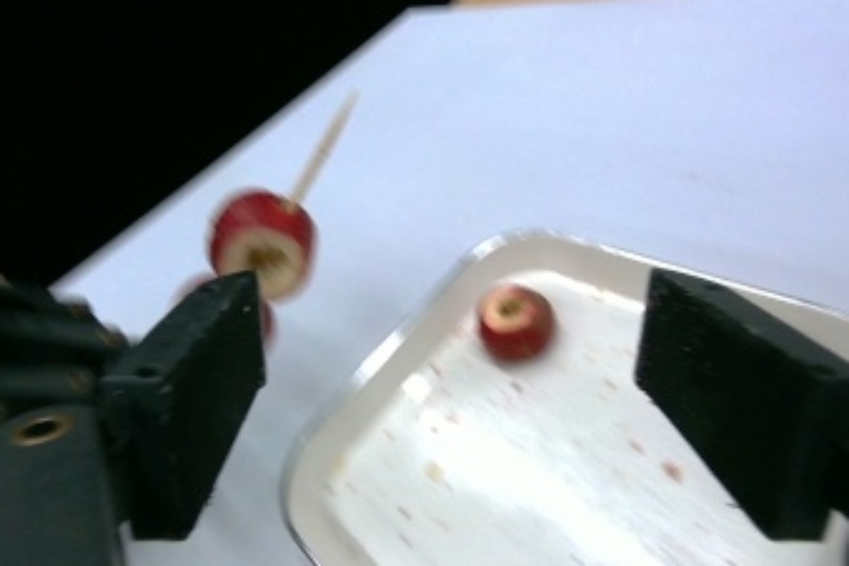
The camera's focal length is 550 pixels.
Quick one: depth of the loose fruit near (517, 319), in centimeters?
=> 19.8 cm.
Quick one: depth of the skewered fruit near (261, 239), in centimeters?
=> 14.8 cm.
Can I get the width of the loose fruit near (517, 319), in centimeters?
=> 2.7 cm.
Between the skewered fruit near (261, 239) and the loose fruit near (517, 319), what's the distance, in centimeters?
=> 9.9 cm.
